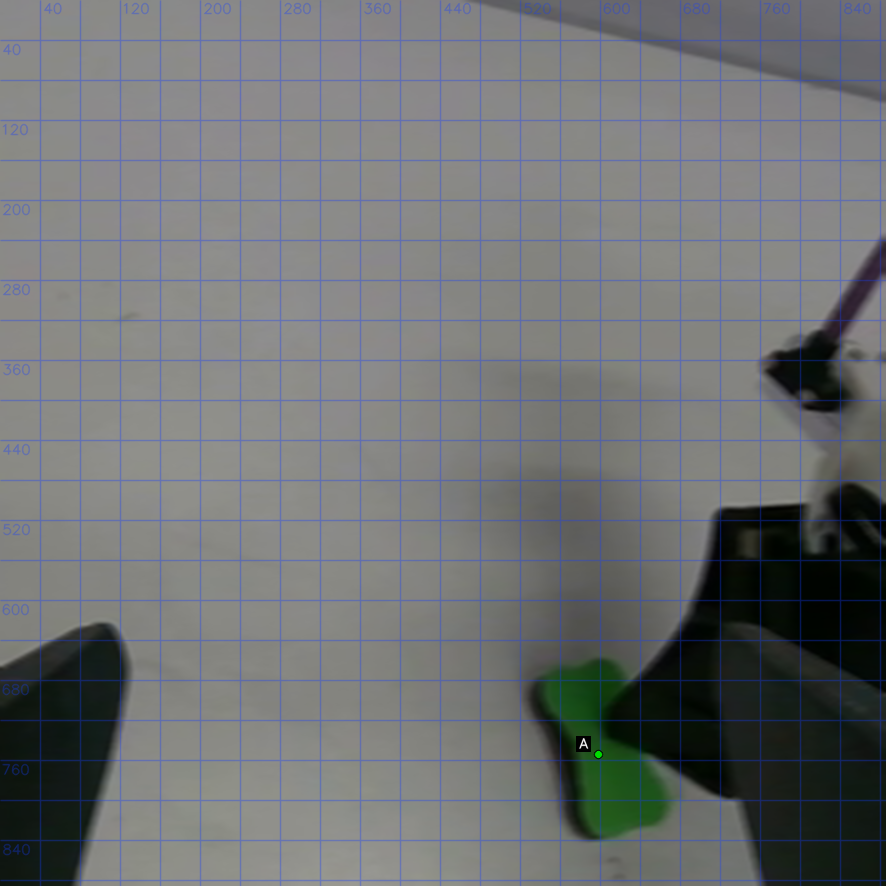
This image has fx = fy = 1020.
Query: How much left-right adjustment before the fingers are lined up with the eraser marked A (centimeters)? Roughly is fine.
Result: 7 centimetres to the right
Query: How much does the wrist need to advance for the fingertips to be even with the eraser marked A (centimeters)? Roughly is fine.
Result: 11 centimetres
